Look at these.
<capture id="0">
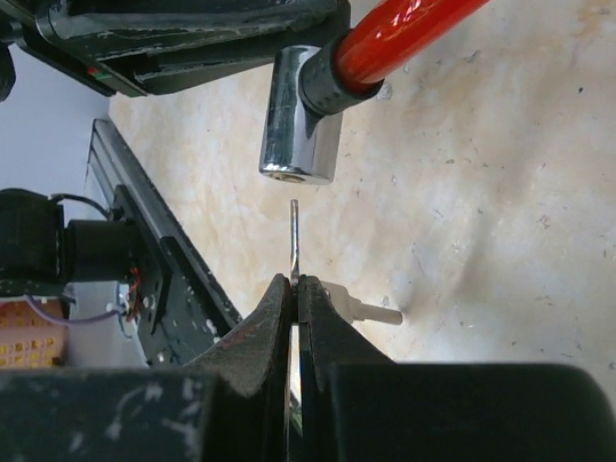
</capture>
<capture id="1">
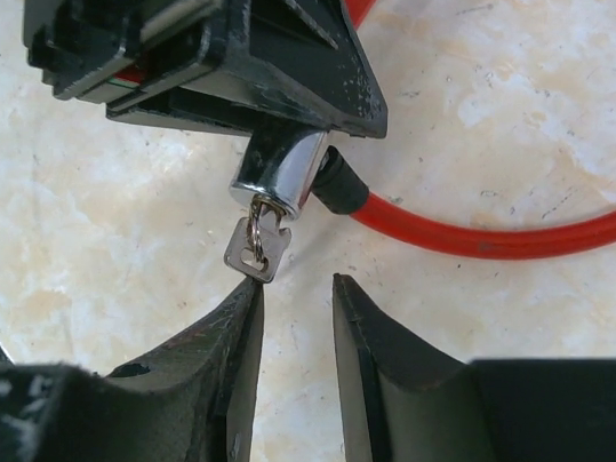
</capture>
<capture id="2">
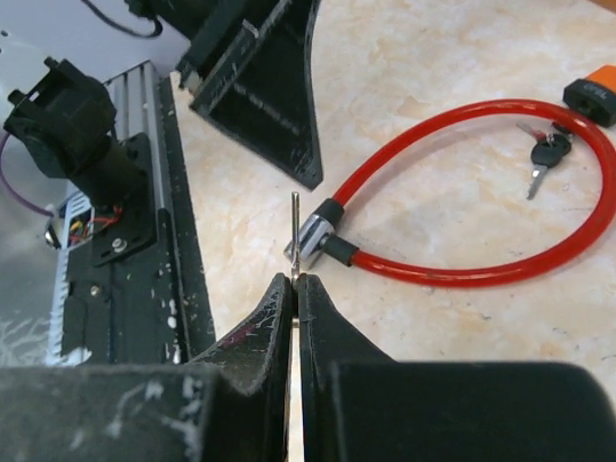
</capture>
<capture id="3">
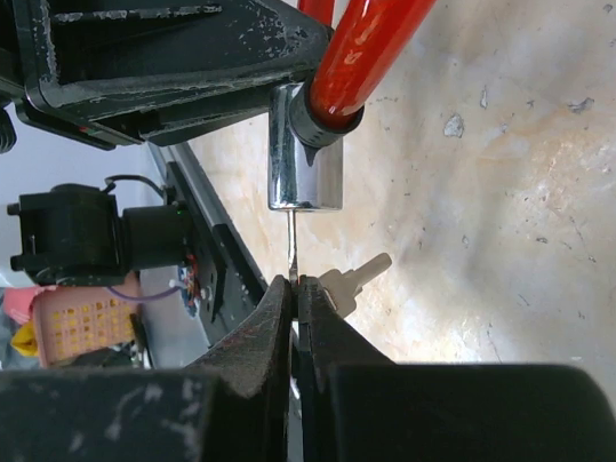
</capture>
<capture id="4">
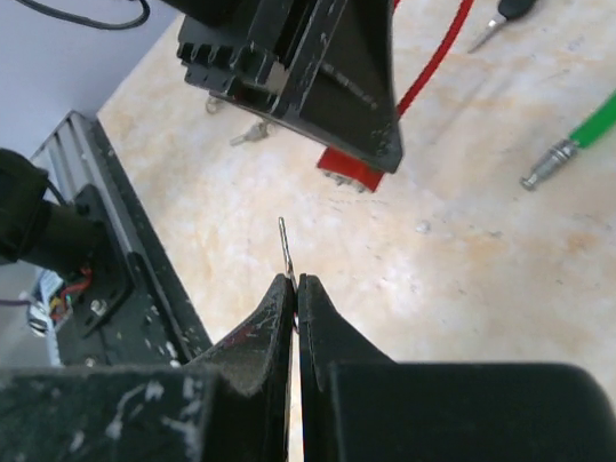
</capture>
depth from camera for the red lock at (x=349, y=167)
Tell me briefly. The camera is 21.2 centimeters from the red lock at (x=349, y=167).
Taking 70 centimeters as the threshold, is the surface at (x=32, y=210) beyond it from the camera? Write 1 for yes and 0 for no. 0
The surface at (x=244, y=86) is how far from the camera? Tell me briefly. Estimated at 16.0 centimeters.
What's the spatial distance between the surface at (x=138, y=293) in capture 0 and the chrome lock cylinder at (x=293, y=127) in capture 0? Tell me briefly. 36.0 centimeters or so.
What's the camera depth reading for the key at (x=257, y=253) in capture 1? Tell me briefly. Maybe 13.3 centimeters.
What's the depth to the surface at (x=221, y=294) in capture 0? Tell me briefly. 33.0 centimeters or so.
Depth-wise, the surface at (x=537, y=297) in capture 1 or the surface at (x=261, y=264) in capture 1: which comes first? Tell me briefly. the surface at (x=261, y=264) in capture 1
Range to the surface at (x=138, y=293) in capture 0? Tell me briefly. The camera is 44.3 centimeters from the surface at (x=138, y=293) in capture 0.
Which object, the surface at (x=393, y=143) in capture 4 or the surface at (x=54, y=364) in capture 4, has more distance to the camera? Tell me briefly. My answer is the surface at (x=54, y=364) in capture 4.
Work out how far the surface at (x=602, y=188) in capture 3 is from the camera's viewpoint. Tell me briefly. Roughly 11.1 centimeters.
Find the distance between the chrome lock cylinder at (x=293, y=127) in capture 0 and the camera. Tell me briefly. Close to 13.5 centimeters.
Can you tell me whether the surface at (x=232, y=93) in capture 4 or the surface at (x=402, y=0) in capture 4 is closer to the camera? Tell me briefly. That would be the surface at (x=232, y=93) in capture 4.
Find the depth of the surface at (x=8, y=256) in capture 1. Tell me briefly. 22.4 centimeters or so.
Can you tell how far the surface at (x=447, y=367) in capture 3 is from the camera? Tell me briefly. 3.5 centimeters.
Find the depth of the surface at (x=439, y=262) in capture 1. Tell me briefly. I'd estimate 20.4 centimeters.
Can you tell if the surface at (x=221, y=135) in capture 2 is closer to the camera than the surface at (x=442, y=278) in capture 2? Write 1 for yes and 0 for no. 0
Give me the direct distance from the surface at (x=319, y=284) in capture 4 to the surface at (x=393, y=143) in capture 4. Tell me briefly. Approximately 9.8 centimeters.
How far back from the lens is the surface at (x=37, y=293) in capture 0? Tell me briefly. It's 40.7 centimeters away.
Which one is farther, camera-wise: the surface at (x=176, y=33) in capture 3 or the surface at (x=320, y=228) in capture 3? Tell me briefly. Probably the surface at (x=320, y=228) in capture 3.
